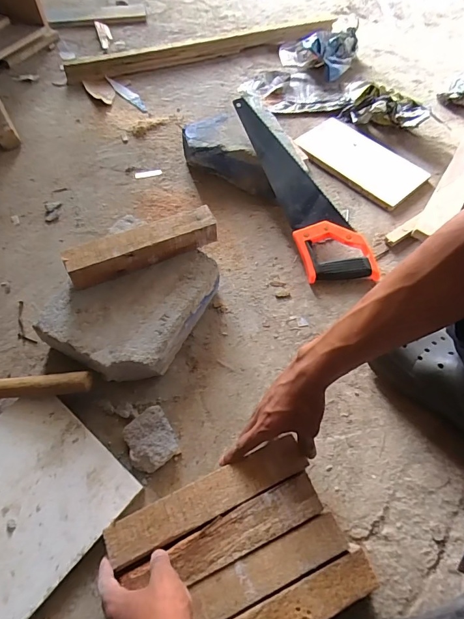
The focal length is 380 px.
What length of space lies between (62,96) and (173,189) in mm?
451

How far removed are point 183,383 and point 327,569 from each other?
0.291 m

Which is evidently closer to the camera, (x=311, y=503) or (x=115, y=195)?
(x=311, y=503)

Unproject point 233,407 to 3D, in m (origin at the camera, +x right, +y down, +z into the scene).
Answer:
(0.002, 0.144, 0.563)

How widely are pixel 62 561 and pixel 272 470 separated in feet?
0.879

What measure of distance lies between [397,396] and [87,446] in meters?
0.450

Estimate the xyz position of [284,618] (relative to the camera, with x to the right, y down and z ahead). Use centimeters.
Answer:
(5.4, 32.2, 40.5)

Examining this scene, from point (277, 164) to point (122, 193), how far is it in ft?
1.064

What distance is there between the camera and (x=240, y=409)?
1.845ft

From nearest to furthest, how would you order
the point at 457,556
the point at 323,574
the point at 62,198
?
the point at 323,574 → the point at 457,556 → the point at 62,198

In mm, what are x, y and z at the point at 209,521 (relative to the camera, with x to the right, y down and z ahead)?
(-26, 246, 446)

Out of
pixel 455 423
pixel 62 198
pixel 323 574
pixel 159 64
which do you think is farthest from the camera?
pixel 159 64

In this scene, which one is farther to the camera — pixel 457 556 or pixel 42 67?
pixel 42 67

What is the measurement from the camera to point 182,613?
13.01 inches

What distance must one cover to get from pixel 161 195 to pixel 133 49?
553 mm

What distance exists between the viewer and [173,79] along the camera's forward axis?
3.284ft

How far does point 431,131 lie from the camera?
3.010 ft

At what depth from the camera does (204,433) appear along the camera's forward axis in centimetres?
54.4

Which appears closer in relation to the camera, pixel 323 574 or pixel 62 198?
pixel 323 574

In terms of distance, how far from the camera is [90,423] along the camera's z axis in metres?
0.546

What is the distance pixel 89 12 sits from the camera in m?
1.162

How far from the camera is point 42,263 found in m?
0.692

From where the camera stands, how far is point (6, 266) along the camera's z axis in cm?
68.2
